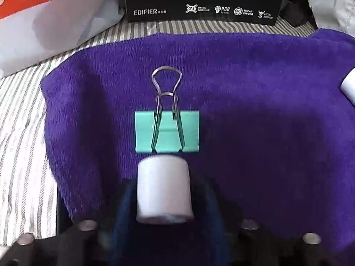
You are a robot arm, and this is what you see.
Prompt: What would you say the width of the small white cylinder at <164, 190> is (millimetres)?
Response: 27 millimetres

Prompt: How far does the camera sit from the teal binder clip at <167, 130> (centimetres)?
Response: 13.5 centimetres

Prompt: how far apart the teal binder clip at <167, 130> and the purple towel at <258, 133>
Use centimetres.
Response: 7.0 centimetres

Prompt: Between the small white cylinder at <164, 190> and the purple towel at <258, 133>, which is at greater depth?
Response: the purple towel

